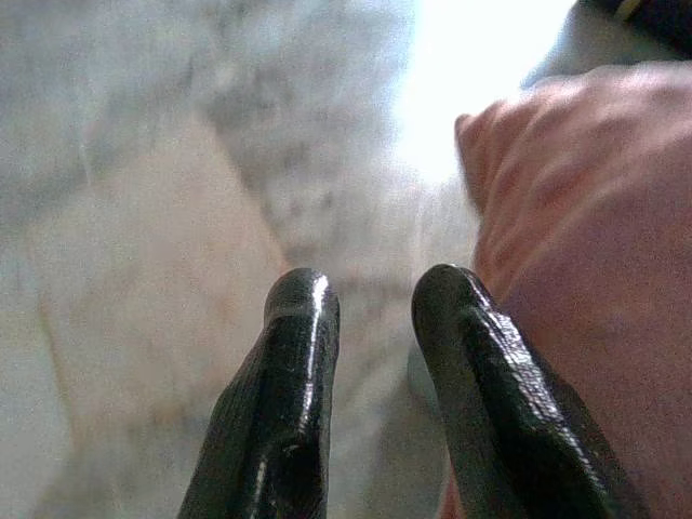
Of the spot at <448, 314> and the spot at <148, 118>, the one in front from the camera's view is the spot at <448, 314>.
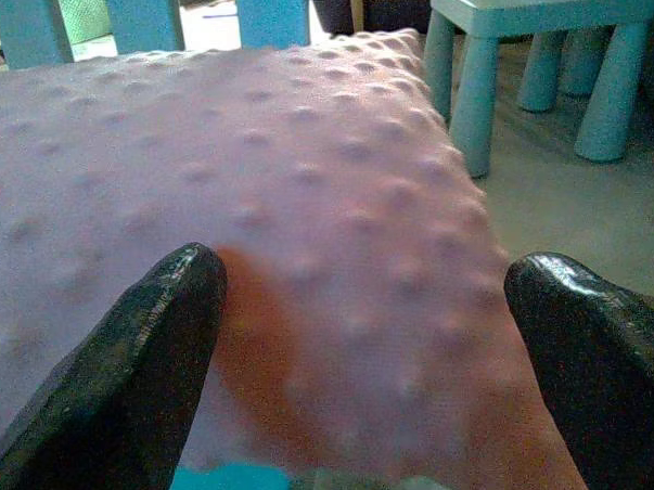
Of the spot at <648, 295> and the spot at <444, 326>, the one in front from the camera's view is the spot at <444, 326>.
